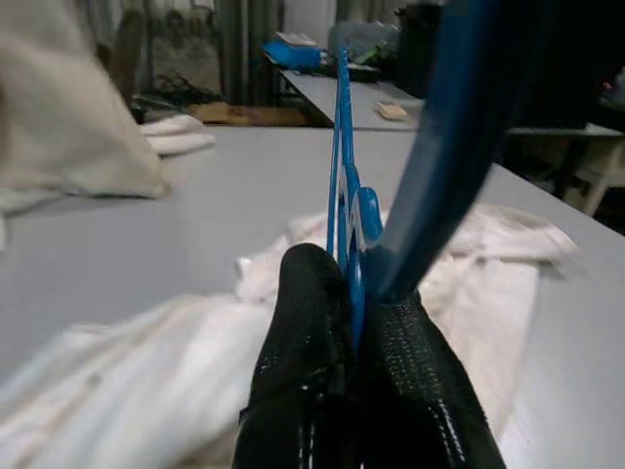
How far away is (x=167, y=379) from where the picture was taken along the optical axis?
151 millimetres

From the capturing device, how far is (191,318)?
0.18 m

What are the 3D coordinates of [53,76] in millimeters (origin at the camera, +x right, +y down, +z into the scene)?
(-243, -143, 368)

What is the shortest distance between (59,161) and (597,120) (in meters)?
1.06

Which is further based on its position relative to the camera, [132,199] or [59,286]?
[132,199]

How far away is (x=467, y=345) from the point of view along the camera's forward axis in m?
0.25

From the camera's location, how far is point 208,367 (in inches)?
6.16

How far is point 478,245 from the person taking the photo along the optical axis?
349 mm

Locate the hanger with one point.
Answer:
(341,167)

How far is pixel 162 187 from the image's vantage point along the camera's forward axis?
446mm

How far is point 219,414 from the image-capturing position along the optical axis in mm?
142

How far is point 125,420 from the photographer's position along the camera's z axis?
0.448ft

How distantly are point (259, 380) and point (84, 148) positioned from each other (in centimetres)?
42.3

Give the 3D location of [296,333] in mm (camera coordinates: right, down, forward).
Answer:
(-3, 17, 64)

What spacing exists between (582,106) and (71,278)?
97.6 cm

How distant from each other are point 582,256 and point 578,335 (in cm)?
13.0

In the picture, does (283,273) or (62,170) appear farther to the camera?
(62,170)
